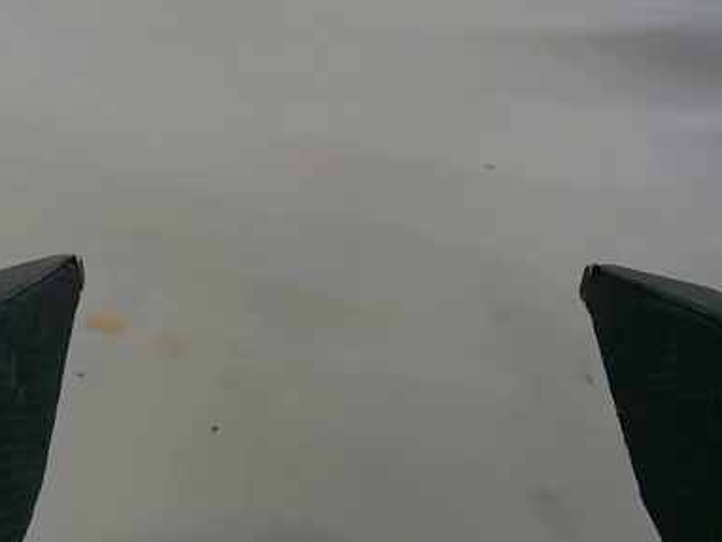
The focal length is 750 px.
Say the depth of the spot at 208,338. Answer: 14.1 centimeters.
The spot at 664,476 or the spot at 205,433: which one is farther away from the camera? Answer: The spot at 205,433.
Need the farther of the spot at 700,522 and the spot at 206,427 from the camera. Answer: The spot at 206,427.
Estimate how far from the lens the spot at 694,450 is. Answer: 8.0 centimeters.
The spot at 685,397 is less than 6 centimeters from camera, true? Answer: No.
